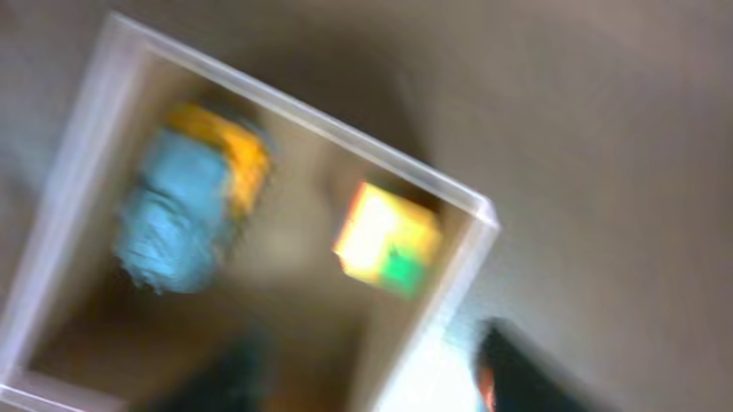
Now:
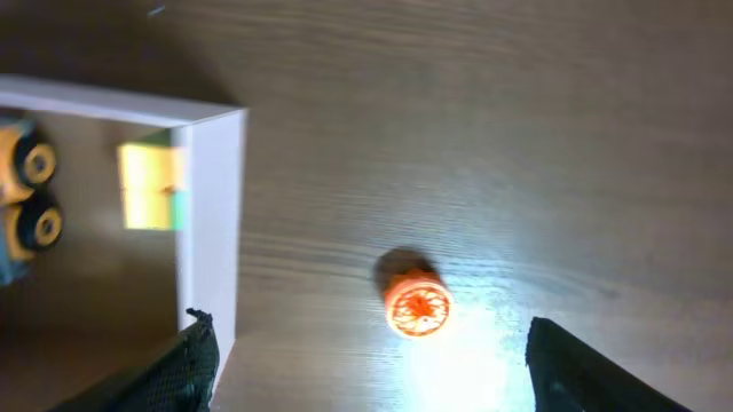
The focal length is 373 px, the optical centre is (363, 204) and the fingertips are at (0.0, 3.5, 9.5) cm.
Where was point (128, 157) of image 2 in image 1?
[368, 203]
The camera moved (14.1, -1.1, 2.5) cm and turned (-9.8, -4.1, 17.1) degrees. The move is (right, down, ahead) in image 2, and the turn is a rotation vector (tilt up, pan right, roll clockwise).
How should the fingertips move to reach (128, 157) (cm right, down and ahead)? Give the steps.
Match in image 1: (368, 203)
Lens distortion: small
Corrected for the turn = (368, 203) rotated by (9.8, 4.1, -17.1) degrees = (385, 134)
Parallax in x = 385 - 128 = 257 px
Pixels from centre = 385 - 363 = 22 px
Depth = (focal length · move right - pixels from centre · move ahead) / parallax = (373 · 14.1 - 22 · 2.5) / 257 = (5259.3 - 55) / 257 = 5204.3 / 257 = 20.3 cm
Right of the camera = (x - centre x) · depth / focal length = (128 - 363) · 20.3 / 373 = -12.8 cm
Down from the camera = (y - centre y) · depth / focal length = (157 - 204) · 20.3 / 373 = -2.6 cm
Offset = (right, down, depth) - fingertips = (-12.8, -2.6, 20.3) - (0.0, 3.5, 9.5) = (-12.8, -6.1, 10.8) cm
Between the fingers? no
